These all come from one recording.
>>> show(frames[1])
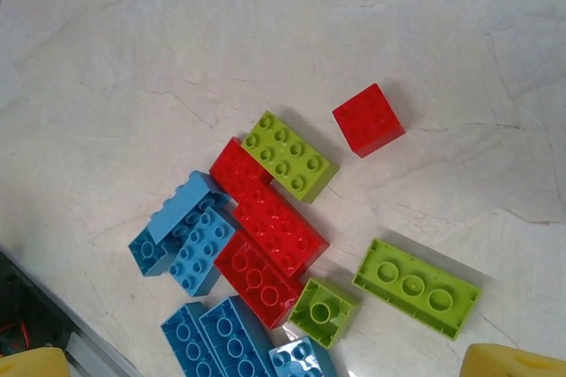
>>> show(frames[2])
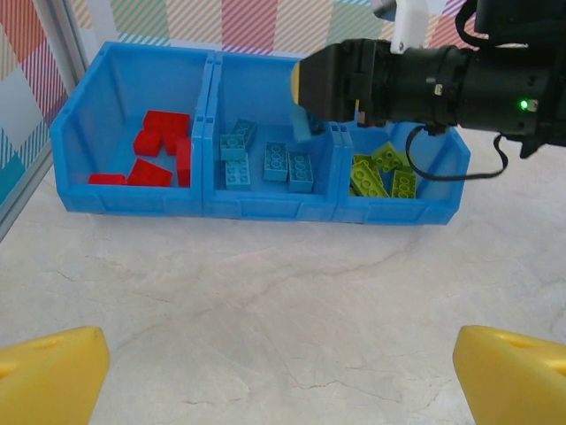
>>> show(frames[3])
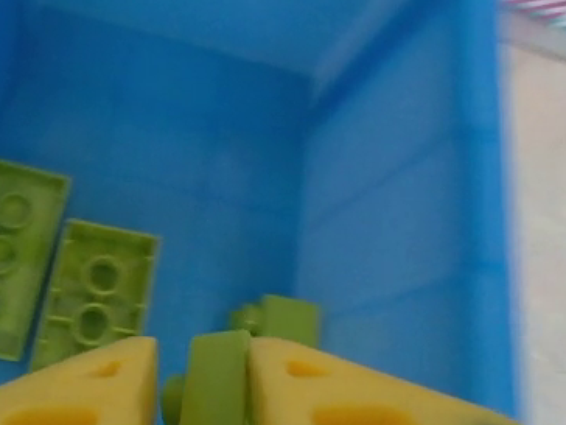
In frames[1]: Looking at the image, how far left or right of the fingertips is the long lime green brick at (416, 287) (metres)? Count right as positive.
0.090
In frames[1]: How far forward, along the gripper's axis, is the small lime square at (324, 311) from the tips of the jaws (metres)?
0.130
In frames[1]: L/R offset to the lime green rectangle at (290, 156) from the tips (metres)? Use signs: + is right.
0.020
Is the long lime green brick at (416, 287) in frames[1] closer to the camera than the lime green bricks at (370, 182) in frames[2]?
Yes.
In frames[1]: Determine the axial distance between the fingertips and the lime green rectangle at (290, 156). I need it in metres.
0.186
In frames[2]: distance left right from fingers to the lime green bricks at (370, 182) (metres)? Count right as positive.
0.123
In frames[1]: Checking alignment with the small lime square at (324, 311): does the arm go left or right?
right
